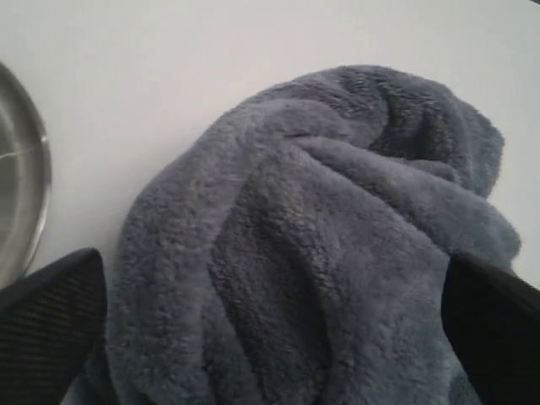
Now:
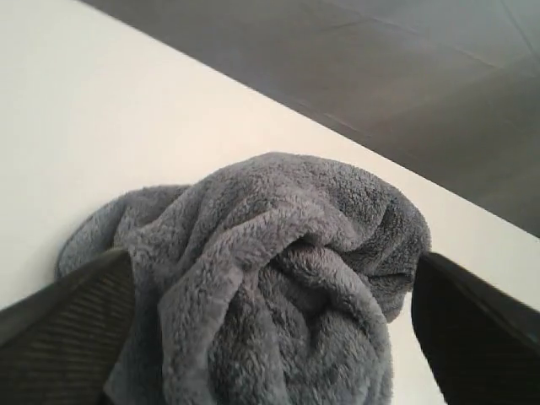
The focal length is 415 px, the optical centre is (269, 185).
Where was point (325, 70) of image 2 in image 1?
out of view
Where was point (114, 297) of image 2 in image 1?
on the gripper
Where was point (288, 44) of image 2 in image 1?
out of view
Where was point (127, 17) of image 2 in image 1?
out of view
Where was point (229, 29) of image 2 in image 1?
out of view
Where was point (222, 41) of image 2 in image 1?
out of view
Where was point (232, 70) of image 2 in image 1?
out of view
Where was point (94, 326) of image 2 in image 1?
on the gripper
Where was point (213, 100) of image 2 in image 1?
out of view
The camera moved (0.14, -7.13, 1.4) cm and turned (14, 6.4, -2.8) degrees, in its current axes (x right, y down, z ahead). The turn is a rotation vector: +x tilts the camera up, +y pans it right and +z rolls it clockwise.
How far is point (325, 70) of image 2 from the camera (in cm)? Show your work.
Match in image 1: out of view, so can't triangulate
Estimated depth: about 88.7 cm
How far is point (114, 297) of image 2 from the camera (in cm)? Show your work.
Match in image 1: it moves with the camera, so can't triangulate
Estimated depth: about 9.3 cm
